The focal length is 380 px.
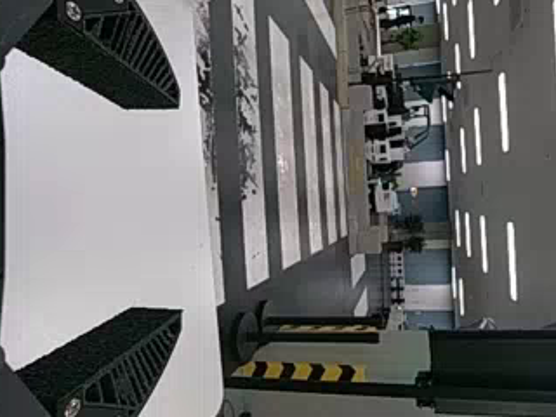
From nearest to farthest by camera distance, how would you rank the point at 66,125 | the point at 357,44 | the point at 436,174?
the point at 66,125 → the point at 357,44 → the point at 436,174

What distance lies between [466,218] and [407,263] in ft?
11.232

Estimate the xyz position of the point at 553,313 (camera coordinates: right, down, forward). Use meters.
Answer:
(3.185, 1.224, 4.017)

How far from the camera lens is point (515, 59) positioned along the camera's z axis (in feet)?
16.319

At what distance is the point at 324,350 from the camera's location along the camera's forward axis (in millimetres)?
2577

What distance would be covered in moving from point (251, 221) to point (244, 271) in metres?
0.370

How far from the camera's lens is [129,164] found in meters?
0.550

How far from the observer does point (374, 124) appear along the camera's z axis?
907.3 centimetres

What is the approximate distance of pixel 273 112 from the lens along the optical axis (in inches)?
131.29

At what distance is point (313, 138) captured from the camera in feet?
14.986

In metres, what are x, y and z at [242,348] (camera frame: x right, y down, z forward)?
(-0.219, 0.891, 2.440)

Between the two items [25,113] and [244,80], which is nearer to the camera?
[25,113]

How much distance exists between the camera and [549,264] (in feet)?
13.367

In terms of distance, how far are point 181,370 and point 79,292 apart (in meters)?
0.247

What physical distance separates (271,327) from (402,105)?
8398mm

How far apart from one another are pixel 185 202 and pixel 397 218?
12.902m

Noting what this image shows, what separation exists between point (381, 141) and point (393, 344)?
7146 mm

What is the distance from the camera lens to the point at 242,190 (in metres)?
2.643

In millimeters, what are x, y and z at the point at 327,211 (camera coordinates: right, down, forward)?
(687, 36, 5123)

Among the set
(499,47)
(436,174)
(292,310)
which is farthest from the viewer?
(436,174)

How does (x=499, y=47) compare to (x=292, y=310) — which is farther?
(x=499, y=47)

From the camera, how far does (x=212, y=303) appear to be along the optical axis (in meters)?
0.731
